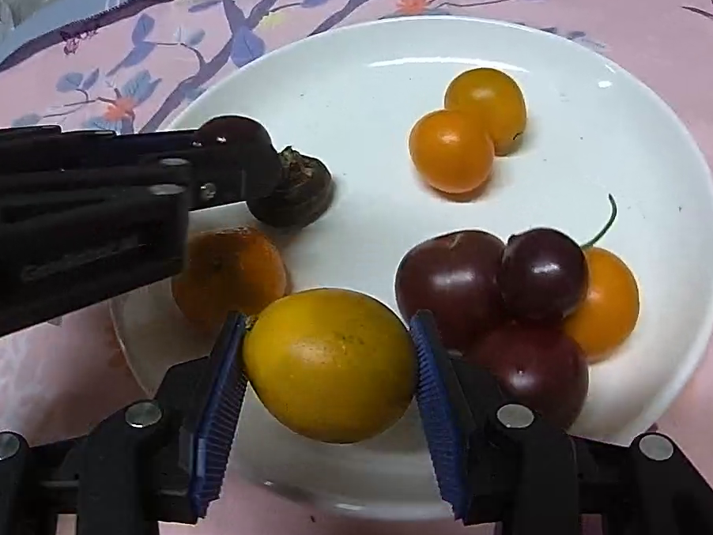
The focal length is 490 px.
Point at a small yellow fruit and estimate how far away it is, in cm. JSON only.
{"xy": [329, 359], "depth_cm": 10.0}
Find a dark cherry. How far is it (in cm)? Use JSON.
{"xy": [545, 274], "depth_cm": 11.5}
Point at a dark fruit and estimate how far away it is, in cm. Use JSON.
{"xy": [540, 367], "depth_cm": 11.3}
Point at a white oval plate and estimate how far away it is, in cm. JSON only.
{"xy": [347, 92], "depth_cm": 27.3}
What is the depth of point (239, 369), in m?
0.103
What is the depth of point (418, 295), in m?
0.148
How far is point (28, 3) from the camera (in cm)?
95.3
